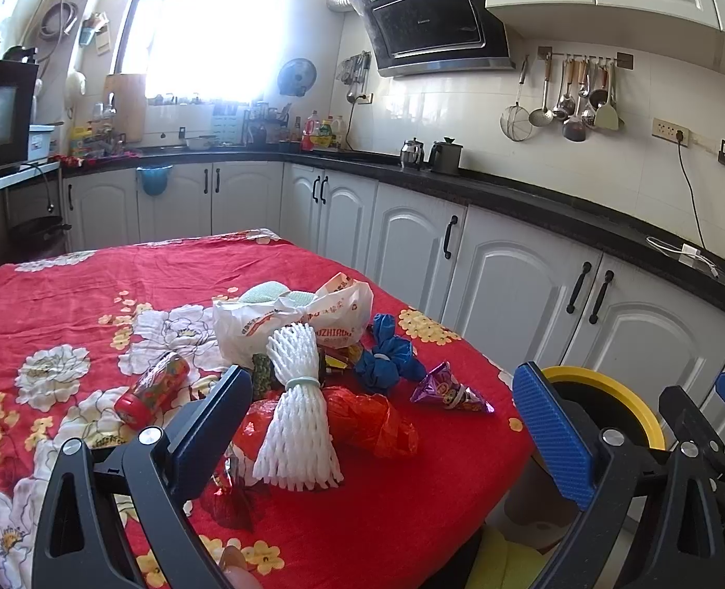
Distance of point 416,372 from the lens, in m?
The camera is separated from point 416,372 by 0.338 m.

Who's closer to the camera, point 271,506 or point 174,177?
Between point 271,506 and point 174,177, the one closer to the camera is point 271,506.

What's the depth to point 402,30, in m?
Measured from the camera, point 402,30 is 1.276 m away.

